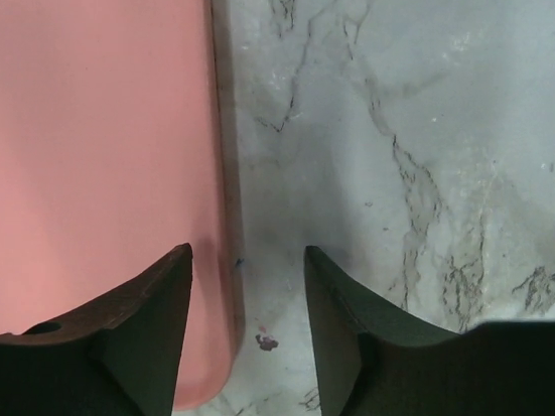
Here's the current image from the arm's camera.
real distance the surface at x=105, y=67 to the surface at x=209, y=81 ... 41 mm
the surface at x=105, y=67 depth (from camera) ... 144 mm
the surface at x=539, y=175 observed depth ... 132 mm
camera depth of the surface at x=317, y=100 ... 137 mm
the surface at x=209, y=81 depth value ... 138 mm
the surface at x=539, y=175 → the surface at x=543, y=273 length ... 35 mm
